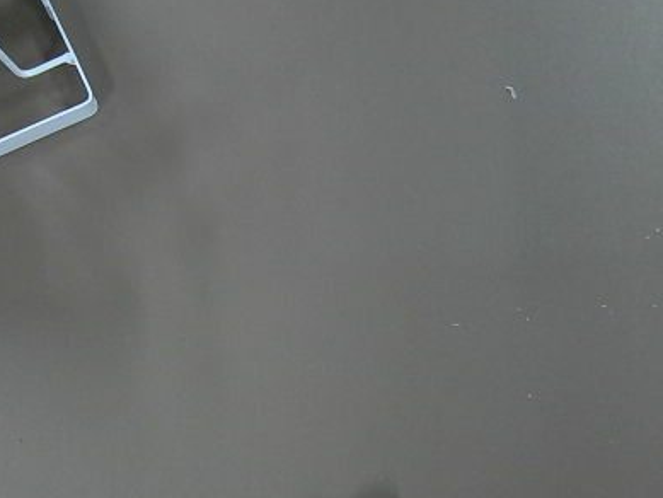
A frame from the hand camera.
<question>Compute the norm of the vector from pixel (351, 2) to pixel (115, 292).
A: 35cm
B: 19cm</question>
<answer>B: 19cm</answer>
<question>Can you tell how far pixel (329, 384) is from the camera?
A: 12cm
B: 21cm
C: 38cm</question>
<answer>C: 38cm</answer>
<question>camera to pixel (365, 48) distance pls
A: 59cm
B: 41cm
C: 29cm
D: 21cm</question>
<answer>B: 41cm</answer>
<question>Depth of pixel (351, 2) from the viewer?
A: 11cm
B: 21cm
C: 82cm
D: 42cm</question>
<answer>D: 42cm</answer>
